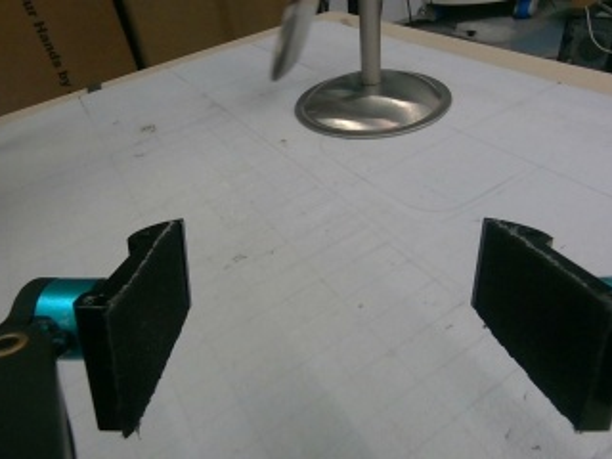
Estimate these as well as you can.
| deeper object, the stand seen at <371, 94> vs pixel <278, 318> | the stand seen at <371, 94> |
| direct distance the stand seen at <371, 94>–pixel <278, 318> | 25.2 centimeters |
| distance from camera to pixel <565, 404> | 6.8 centimeters |
| point-to-point distance pixel <427, 350>–pixel <565, 404> | 13.1 centimeters |
| viewer distance to pixel <12, 157> | 41.4 centimeters |
| point-to-point distance pixel <2, 190>–pixel <381, 94> | 35.6 centimeters |
| pixel <12, 157>–pixel <438, 356> distance | 44.6 centimeters |
| closest to lens, pixel <427, 350> or pixel <2, 190> | pixel <427, 350> |
